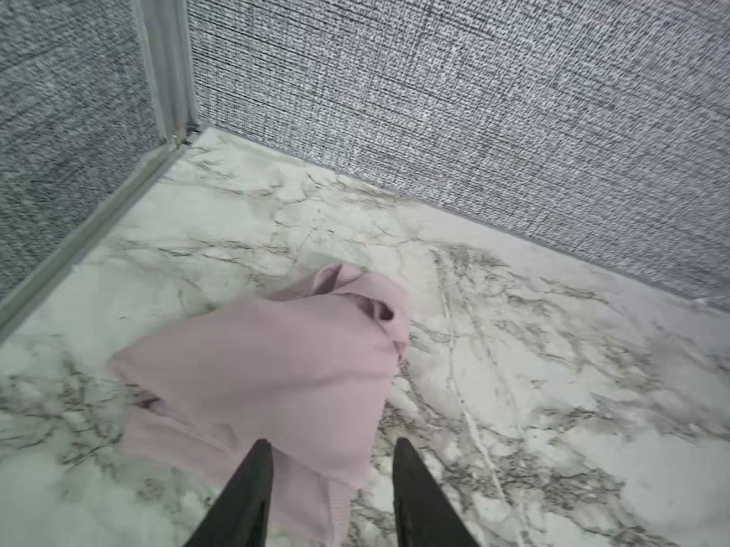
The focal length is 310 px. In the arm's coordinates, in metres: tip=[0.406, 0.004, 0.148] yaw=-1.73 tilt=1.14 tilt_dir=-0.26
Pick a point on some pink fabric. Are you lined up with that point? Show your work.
Pink fabric: pixel (278, 369)
Spot straight below the gripper: (277, 499)
Error right in the image ≈ -0.010 m
Error up in the image ≈ 0.062 m
Image right, in the arm's axes = (cos(yaw), sin(yaw)) = (cos(-1.73), sin(-1.73)) = (-0.159, -0.987)
Image up, in the arm's axes = (-sin(yaw), cos(yaw)) = (0.987, -0.159)
Move = error right × image right + error up × image up = -0.010 × (-0.159, -0.987) + 0.062 × (0.987, -0.159) = (0.063, 0.000) m
New position = tip + move = (0.406, 0.004) + (0.063, 0.000) = (0.469, 0.004) m
Distance to move = √(0.063² + 0.000²) = 0.063 m
Lined up (within 0.02 m)? 0.063 ≥ 0.02, so no
